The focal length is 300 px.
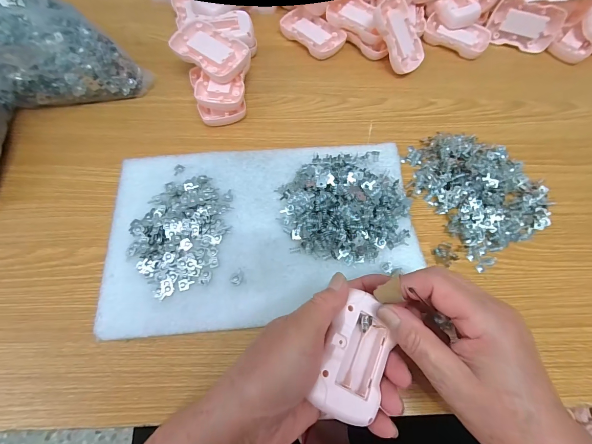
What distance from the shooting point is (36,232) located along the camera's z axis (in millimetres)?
308

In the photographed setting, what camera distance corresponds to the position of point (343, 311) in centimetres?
22.1

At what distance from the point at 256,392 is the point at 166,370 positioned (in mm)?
127

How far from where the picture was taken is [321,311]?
20.6 cm

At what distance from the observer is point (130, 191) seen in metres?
0.32

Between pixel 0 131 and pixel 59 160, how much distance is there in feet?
0.23

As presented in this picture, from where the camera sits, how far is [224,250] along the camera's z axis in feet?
0.97

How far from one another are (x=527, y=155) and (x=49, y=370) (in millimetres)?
553

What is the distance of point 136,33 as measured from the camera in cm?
42.0

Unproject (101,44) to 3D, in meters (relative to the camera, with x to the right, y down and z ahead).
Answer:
(-0.215, -0.195, 0.332)

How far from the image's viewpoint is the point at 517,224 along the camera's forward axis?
32.2 cm

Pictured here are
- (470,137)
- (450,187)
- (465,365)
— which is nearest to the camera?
(465,365)

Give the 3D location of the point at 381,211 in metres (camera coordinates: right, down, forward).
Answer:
(0.084, -0.011, 0.297)

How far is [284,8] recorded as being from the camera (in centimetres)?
44.9

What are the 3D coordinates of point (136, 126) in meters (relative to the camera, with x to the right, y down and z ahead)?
(-0.191, -0.115, 0.362)

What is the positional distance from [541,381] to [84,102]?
50.3cm

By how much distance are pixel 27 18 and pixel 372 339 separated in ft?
1.59

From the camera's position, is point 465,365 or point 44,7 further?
point 44,7

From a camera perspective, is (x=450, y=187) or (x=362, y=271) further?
(x=450, y=187)

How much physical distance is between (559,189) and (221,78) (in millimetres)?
414

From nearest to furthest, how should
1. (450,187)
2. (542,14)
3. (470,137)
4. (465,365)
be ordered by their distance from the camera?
(465,365) → (450,187) → (470,137) → (542,14)

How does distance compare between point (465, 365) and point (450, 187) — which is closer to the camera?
point (465, 365)

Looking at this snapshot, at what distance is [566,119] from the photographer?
0.39 m
